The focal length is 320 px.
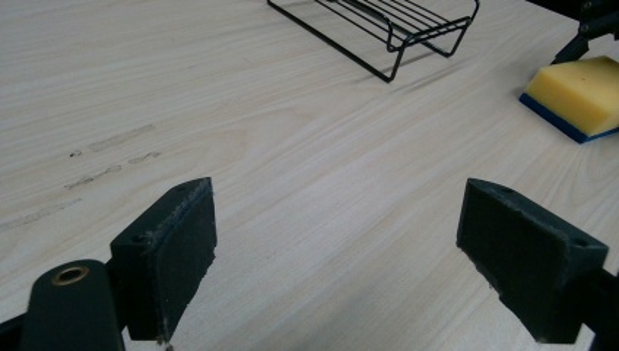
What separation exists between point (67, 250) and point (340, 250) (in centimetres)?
13.9

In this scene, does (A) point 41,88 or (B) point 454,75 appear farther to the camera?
(B) point 454,75

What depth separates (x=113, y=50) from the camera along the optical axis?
0.273 m

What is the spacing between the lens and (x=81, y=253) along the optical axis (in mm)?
155

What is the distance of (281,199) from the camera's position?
0.634 ft

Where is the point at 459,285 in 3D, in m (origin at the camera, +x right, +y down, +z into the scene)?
(0.081, 0.060, 0.171)

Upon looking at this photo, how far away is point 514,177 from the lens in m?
0.234

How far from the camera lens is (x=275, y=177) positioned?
0.204 meters

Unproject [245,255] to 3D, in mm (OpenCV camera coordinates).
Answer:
(-34, 42, 167)

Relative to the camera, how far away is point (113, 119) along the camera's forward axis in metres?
0.219

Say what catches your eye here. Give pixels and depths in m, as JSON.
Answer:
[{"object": "sponge", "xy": [580, 82], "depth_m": 0.272}]

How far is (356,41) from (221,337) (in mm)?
309

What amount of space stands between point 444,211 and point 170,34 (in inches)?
11.38

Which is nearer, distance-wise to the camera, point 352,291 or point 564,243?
point 564,243

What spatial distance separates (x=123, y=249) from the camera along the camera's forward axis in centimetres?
6.4

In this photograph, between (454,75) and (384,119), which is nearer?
(384,119)

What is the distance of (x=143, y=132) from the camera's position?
0.215 m

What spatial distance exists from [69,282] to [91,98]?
0.218 metres
